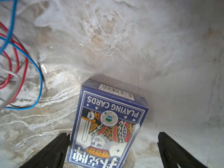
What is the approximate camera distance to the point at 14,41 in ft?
0.28

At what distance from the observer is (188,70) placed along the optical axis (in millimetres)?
85

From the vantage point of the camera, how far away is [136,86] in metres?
0.09

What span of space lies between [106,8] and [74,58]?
0.05 metres

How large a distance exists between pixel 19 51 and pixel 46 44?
0.03m

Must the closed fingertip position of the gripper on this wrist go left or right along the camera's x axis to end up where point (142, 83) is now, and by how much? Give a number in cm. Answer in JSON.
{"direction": "right", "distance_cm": 2.7}

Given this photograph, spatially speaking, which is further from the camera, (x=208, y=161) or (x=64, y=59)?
(x=208, y=161)

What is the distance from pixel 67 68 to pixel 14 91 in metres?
0.07

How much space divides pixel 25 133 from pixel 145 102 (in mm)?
150

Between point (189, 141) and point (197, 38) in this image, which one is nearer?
point (197, 38)

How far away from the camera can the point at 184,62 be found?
83 mm

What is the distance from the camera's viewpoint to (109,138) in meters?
0.09

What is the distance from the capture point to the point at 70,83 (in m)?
0.10

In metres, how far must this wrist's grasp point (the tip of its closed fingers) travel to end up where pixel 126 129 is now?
0.02

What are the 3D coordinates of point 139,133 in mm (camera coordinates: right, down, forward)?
(32, 55, 111)

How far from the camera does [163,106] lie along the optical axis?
98 millimetres

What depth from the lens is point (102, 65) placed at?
8.8 centimetres

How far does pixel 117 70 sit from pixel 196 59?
0.07 m

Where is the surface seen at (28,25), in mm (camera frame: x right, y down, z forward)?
(-71, -47, 81)

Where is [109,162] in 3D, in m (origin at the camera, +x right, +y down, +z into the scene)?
(-0.002, 0.078, 0.101)

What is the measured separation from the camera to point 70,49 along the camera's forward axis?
0.09m

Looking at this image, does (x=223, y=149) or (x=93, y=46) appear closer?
(x=93, y=46)

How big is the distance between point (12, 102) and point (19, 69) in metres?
0.04

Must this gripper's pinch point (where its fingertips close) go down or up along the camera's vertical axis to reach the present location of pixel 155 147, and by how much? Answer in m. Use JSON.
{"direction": "down", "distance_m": 0.024}

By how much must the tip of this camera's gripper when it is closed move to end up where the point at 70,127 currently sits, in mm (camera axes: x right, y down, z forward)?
(-52, -2, 18)
